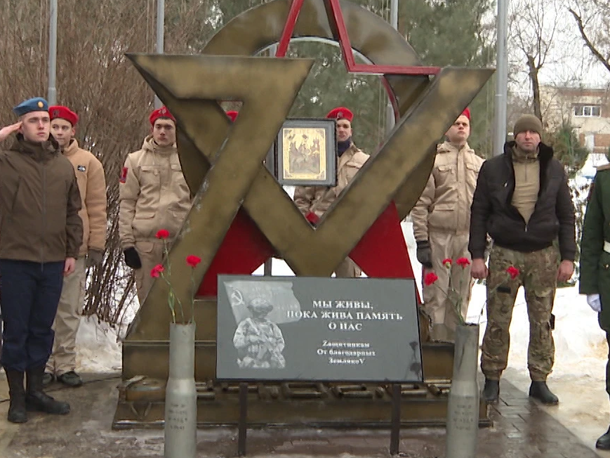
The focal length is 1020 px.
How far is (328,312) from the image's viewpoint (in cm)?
568

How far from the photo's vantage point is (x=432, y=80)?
259 inches

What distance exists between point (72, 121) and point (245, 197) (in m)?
1.48

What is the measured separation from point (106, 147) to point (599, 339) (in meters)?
4.56

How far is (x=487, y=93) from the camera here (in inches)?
921

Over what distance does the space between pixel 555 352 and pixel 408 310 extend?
307cm

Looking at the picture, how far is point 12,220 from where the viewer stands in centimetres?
621

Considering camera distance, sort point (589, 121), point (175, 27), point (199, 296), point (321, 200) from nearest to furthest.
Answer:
point (199, 296), point (321, 200), point (175, 27), point (589, 121)

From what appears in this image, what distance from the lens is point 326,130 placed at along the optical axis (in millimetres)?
6747

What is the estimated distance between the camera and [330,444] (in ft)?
19.5

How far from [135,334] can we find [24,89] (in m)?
3.27

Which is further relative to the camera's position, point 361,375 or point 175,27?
point 175,27

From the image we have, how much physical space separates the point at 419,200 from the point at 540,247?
115 centimetres

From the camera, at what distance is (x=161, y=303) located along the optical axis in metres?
6.28

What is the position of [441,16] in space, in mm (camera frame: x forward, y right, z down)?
(18093, 2423, -3780)

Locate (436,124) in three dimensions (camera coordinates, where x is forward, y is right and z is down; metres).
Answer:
(6.53, 0.85, -0.67)

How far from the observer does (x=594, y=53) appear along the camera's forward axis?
91.2ft

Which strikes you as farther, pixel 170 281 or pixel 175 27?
pixel 175 27

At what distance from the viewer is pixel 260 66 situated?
6261 mm

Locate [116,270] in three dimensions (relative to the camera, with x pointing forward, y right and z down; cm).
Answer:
(872, -161, 36)

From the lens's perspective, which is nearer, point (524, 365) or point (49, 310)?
point (49, 310)

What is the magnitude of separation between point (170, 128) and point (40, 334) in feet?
6.05

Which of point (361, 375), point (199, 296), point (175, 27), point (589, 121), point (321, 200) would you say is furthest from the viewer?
point (589, 121)
